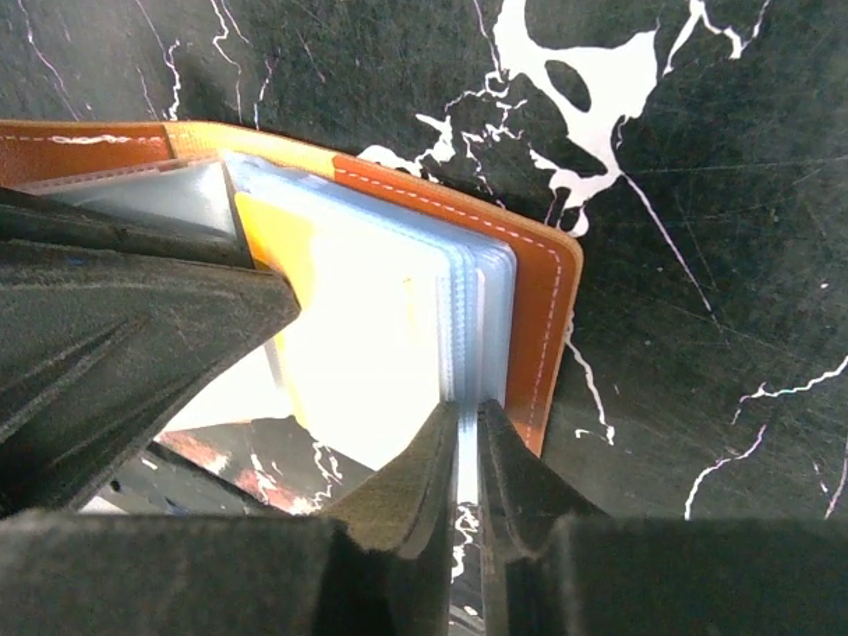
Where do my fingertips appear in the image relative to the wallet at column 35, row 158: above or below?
Below.
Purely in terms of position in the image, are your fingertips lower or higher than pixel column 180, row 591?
Higher.
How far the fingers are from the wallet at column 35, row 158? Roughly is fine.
Roughly 12 centimetres.
